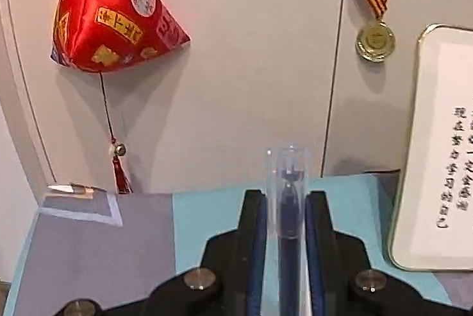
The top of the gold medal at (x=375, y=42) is 5 inches above the tabletop.
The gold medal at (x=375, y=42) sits 24 inches from the camera.
